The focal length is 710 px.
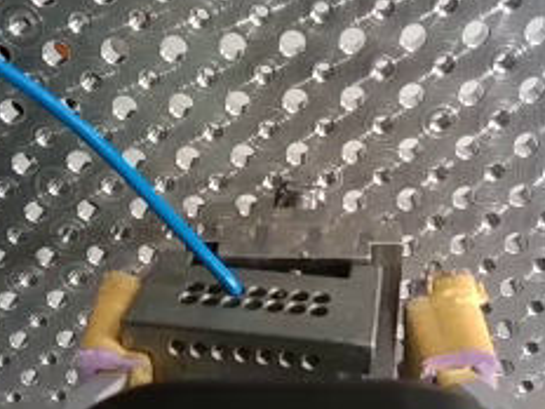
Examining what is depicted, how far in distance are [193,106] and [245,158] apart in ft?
0.09

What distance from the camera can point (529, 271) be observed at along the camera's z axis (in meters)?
0.27

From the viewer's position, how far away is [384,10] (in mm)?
230

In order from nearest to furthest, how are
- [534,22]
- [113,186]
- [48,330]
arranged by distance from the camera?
[534,22] < [113,186] < [48,330]

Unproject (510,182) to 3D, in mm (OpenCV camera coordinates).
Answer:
(87, -8, 257)

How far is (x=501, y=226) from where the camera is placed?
0.27m

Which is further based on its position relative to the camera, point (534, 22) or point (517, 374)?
point (517, 374)

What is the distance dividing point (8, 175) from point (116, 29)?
7.2cm

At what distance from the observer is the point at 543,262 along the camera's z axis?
0.890 ft

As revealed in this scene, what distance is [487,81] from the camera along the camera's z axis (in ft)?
0.79

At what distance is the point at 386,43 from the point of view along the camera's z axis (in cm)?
23.5

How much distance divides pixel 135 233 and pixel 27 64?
7.3 cm

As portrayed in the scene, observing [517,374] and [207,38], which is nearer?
[207,38]

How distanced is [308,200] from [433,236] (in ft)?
0.16

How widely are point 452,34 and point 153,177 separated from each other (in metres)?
0.12

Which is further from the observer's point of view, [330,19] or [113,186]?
[113,186]

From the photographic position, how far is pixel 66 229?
0.897 ft

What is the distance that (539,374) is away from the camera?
29.6cm

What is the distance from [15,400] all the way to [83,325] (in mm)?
54

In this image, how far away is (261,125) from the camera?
9.84 inches

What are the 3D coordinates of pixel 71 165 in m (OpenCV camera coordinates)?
(-0.074, -0.014, 0.262)

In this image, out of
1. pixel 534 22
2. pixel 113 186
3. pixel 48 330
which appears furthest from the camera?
pixel 48 330

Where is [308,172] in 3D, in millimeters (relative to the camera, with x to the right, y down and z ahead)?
(13, -12, 258)
